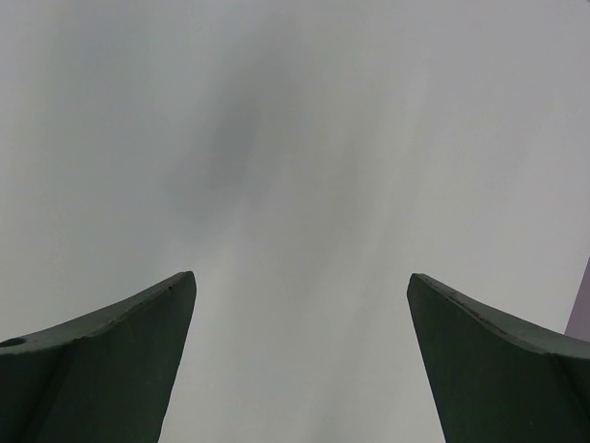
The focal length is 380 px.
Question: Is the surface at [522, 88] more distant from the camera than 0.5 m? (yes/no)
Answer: No

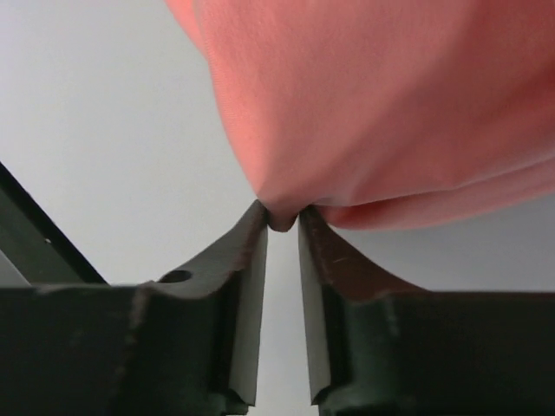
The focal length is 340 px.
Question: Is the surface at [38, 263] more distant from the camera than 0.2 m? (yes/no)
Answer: Yes

